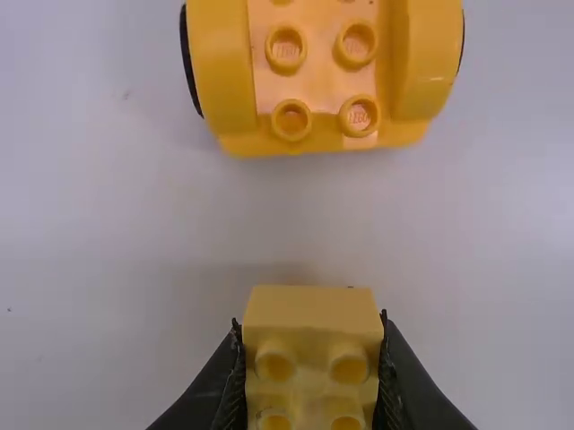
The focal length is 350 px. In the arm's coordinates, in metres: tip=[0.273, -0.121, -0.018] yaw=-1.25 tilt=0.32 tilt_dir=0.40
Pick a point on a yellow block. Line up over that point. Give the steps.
Yellow block: at (313, 309)
Spot straight below the gripper: (296, 345)
Gap right in the image ≈ 0.004 m
Gap up in the image ≈ 0.013 m
Image right, in the arm's axes = (cos(yaw), sin(yaw)) = (cos(-1.25), sin(-1.25)) = (0.315, -0.949)
Image up, in the arm's axes = (-sin(yaw), cos(yaw)) = (0.949, 0.315)
Move = gap right × image right + gap up × image up = 0.004 × (0.315, -0.949) + 0.013 × (0.949, 0.315) = (0.014, 0.000) m
Target = tip + move = (0.273, -0.121) + (0.014, 0.000) = (0.287, -0.121) m
Length of the move = √(0.014² + 0.000²) = 0.014 m
Already lined up (within 0.02 m)? 0.014 < 0.02, so yes
